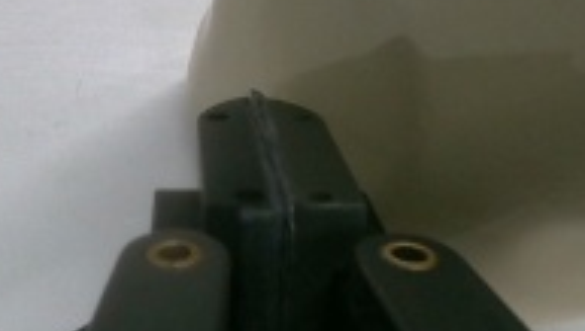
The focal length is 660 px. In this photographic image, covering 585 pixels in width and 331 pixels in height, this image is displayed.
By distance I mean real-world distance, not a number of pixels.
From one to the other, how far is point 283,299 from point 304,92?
3.7cm

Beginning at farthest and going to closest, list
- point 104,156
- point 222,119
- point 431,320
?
point 104,156
point 222,119
point 431,320

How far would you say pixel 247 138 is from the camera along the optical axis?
0.341ft

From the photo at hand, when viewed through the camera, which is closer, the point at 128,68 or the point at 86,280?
the point at 86,280

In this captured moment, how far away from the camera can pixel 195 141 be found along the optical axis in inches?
5.80

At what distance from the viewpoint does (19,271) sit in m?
0.123

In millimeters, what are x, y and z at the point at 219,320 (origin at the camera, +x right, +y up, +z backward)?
(-8, -16, -68)

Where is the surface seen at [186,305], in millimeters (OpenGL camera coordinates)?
(-12, -15, -70)

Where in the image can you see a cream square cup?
[550, 37]

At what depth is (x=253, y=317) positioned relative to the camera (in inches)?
3.44

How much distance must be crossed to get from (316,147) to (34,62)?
7.7 cm

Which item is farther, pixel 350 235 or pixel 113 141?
pixel 113 141

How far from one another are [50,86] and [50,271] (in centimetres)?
4.2

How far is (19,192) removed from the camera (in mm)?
129

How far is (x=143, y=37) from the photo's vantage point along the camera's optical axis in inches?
6.08

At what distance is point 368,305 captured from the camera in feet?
0.256

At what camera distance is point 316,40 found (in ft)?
0.337
